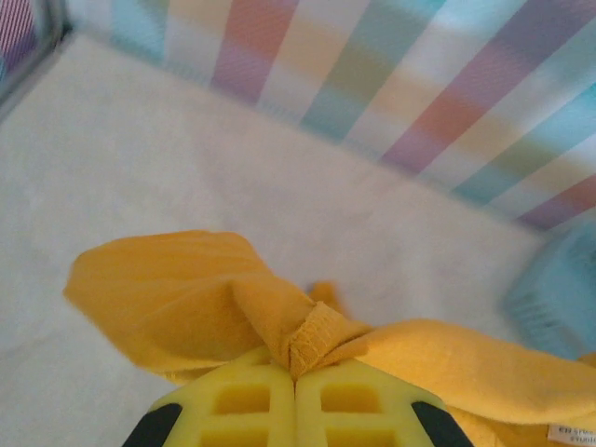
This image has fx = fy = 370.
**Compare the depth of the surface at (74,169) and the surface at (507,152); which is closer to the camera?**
surface at (74,169)

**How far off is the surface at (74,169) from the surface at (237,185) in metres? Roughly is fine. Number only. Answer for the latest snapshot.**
0.21

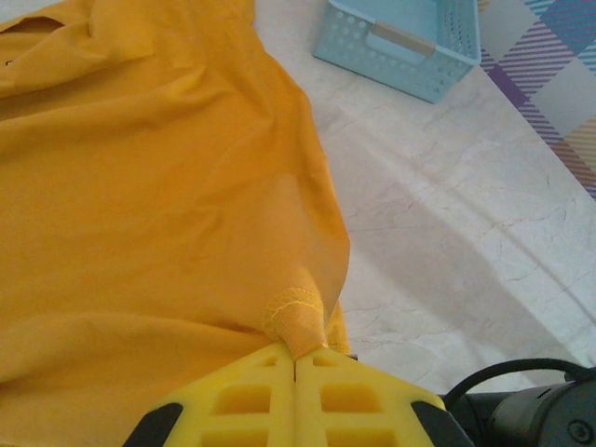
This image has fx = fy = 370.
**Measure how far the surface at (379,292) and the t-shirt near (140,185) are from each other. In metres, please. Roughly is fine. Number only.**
0.24

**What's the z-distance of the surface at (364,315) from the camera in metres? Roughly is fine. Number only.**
0.34

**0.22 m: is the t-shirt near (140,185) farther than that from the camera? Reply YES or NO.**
YES

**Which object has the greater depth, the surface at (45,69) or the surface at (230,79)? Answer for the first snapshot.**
surface at (230,79)

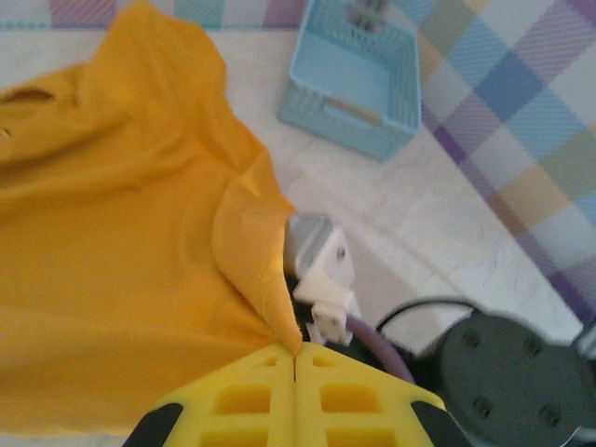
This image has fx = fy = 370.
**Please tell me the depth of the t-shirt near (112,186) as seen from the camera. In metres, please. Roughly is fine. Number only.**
0.39

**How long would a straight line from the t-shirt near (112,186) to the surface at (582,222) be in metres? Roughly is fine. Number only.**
0.70

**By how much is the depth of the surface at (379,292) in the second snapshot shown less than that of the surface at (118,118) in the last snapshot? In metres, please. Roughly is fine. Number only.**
0.06

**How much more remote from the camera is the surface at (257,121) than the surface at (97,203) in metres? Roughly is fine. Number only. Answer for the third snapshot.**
0.16

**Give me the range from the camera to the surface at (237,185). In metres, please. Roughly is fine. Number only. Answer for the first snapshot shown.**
0.55

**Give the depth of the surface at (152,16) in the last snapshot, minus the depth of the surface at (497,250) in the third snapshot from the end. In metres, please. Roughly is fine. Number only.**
-0.23

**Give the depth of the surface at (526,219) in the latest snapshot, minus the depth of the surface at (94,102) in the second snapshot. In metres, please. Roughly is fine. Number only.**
0.33

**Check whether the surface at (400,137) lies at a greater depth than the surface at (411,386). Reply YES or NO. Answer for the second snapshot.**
YES

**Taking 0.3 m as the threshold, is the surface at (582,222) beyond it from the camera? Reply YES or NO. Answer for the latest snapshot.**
YES

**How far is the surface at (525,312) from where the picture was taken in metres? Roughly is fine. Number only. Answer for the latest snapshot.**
0.54

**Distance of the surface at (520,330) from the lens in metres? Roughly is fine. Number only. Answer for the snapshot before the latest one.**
0.39

